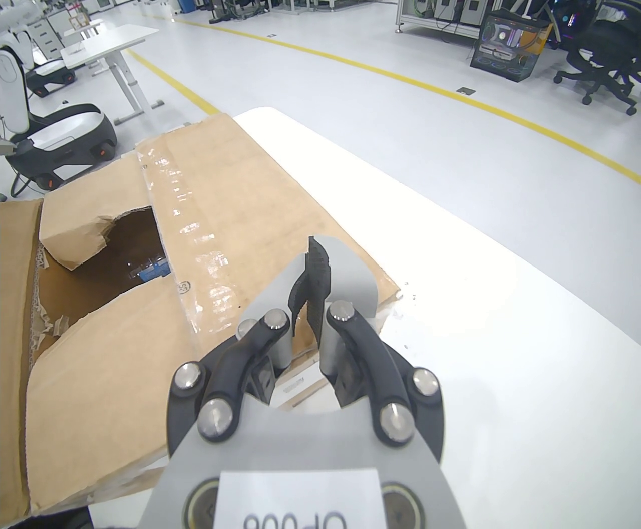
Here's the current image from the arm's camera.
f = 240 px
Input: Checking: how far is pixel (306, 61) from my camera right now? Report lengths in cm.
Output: 240.0
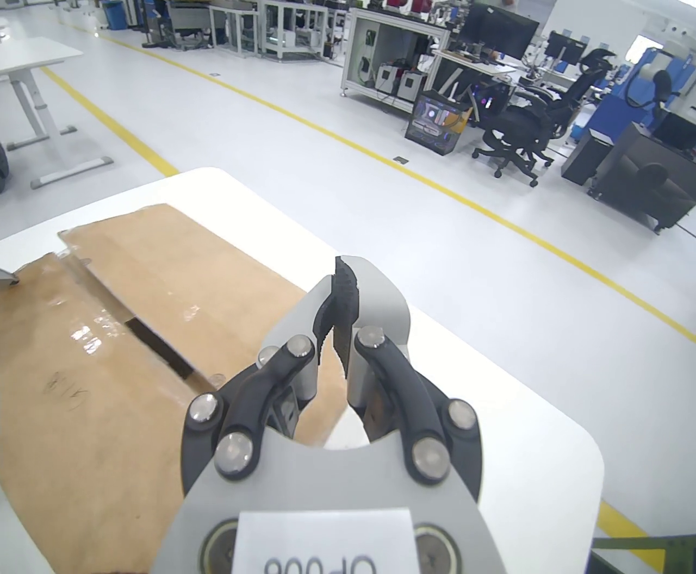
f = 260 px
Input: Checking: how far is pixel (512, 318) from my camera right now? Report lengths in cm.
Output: 125.9
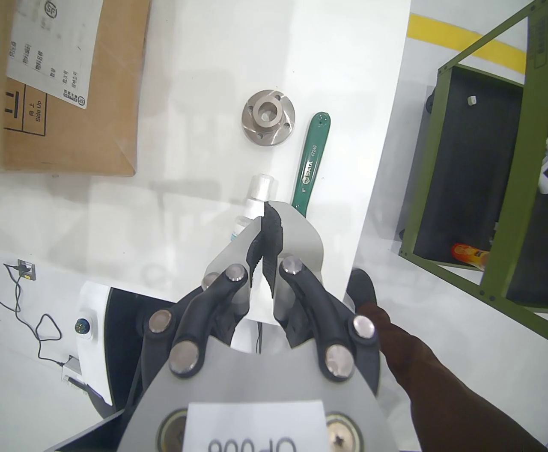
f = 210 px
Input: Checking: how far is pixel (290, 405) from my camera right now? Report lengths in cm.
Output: 4.9
